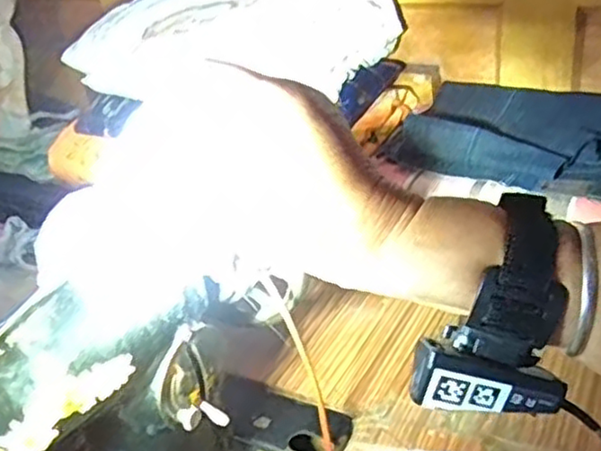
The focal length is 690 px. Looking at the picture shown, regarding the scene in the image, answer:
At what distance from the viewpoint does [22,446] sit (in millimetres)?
322

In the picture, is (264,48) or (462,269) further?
(264,48)

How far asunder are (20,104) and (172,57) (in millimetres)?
608

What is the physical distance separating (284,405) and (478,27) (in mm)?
760

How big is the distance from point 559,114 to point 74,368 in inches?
33.59

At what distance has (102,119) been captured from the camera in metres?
1.140

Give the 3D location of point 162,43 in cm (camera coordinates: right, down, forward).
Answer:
(-20.3, -27.1, 104.8)

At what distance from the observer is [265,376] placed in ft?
1.817

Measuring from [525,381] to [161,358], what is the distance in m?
0.191

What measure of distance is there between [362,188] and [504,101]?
0.826 m

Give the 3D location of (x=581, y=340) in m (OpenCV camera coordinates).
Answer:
(0.123, 0.050, 0.291)

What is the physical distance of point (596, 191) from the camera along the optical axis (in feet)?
2.637

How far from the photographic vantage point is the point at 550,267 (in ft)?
0.931

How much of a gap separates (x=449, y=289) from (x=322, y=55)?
0.743 m

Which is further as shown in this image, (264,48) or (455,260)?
(264,48)

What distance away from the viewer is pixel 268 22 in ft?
3.234

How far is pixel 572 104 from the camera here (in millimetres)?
1024

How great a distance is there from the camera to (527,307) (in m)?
0.282

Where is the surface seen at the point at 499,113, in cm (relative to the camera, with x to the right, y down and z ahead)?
(29.6, -16.6, 100.0)

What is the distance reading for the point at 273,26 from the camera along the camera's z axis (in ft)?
3.236
